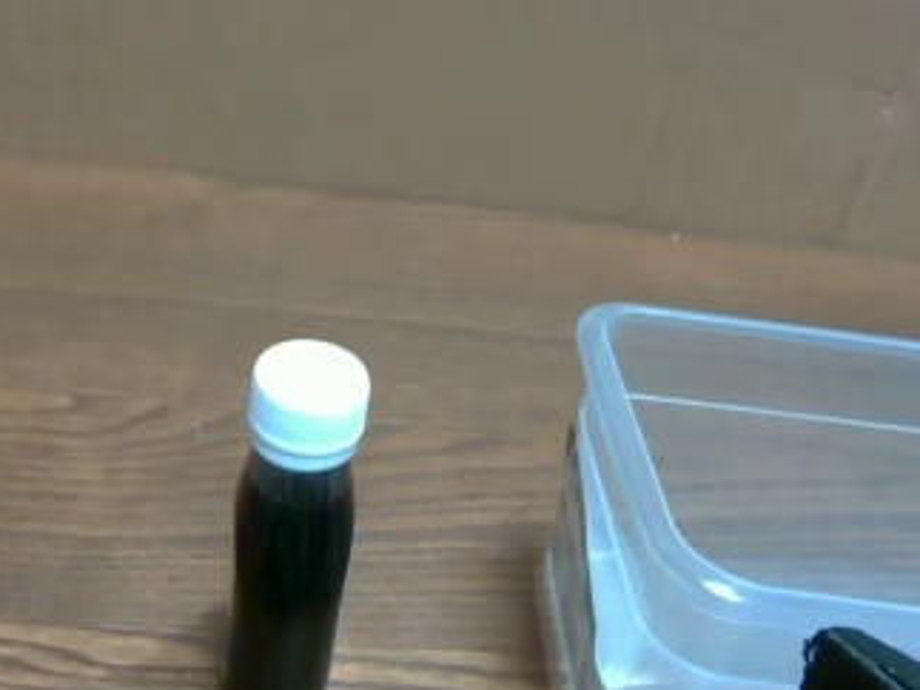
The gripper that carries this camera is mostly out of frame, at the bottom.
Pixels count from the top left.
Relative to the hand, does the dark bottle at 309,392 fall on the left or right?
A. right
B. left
B
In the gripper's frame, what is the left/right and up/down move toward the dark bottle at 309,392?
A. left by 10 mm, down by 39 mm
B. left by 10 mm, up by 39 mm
A
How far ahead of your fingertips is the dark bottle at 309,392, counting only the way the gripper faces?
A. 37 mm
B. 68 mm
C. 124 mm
C
